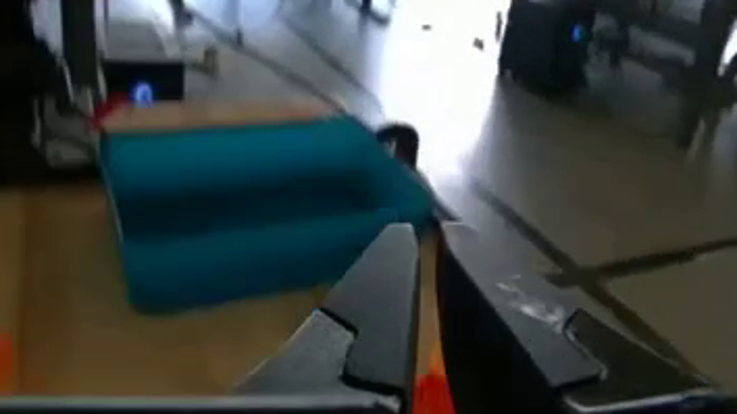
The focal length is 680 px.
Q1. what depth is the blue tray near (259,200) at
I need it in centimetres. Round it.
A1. roughly 67 cm

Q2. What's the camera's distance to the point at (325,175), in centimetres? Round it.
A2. roughly 70 cm

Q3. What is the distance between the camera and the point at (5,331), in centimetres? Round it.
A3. roughly 48 cm

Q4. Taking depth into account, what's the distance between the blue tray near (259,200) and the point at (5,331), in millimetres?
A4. roughly 256 mm

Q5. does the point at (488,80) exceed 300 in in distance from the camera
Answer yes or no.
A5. no

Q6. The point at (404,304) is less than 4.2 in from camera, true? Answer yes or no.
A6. yes

